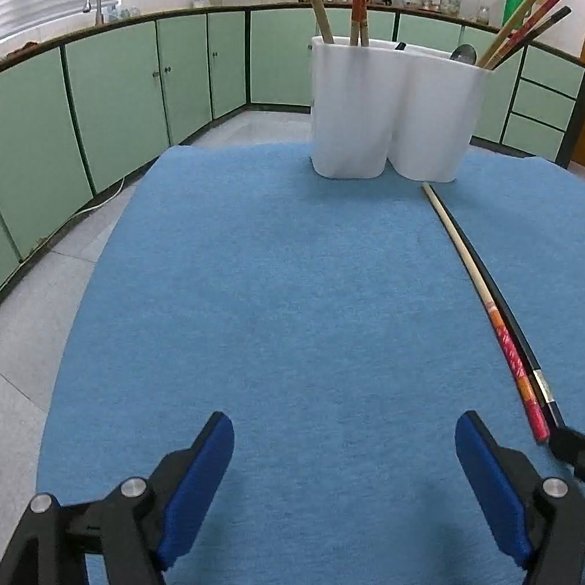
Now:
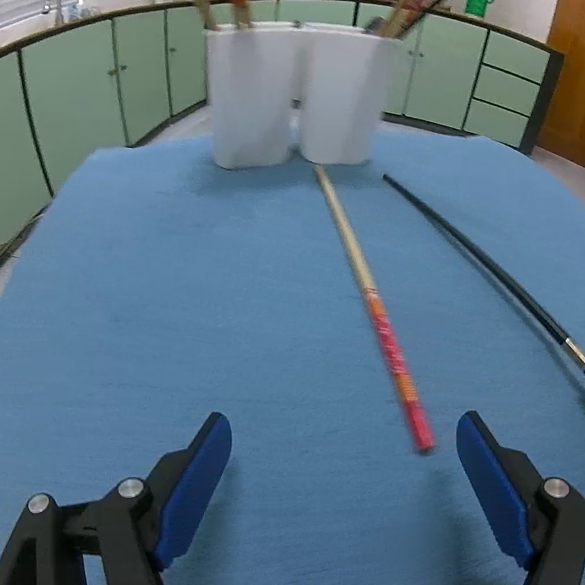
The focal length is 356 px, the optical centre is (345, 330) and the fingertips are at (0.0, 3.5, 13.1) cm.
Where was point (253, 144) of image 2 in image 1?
[357, 156]
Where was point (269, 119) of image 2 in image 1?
[374, 134]
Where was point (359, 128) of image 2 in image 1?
[454, 149]
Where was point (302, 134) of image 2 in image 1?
[397, 150]
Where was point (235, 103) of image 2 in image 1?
[344, 116]
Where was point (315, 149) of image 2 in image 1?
[411, 166]
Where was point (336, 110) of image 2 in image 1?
[434, 131]
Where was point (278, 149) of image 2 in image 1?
[379, 163]
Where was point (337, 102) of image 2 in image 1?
[435, 123]
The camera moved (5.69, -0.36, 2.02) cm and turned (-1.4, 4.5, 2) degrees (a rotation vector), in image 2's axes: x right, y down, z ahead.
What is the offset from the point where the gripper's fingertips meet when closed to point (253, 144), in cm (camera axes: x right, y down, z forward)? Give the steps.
In image 1: (357, 156)
Lens distortion: too large to triangulate
Estimated depth ≈ 25.2 cm
Right of the camera ≈ -7.4 cm
Down from the camera ≈ -15.1 cm
Offset = (right, down, depth) − fingertips = (-7.4, -15.1, 25.2) − (0.0, 3.5, 13.1) = (-7.4, -18.6, 12.1) cm
Between the fingers? no
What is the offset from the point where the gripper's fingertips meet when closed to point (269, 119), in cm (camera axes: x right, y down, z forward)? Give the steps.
In image 1: (374, 134)
Lens distortion: too large to triangulate
Estimated depth ≈ 23.7 cm
Right of the camera ≈ -5.9 cm
Down from the camera ≈ -16.4 cm
Offset = (right, down, depth) − fingertips = (-5.9, -16.4, 23.7) − (0.0, 3.5, 13.1) = (-5.9, -19.9, 10.6) cm
Between the fingers? no
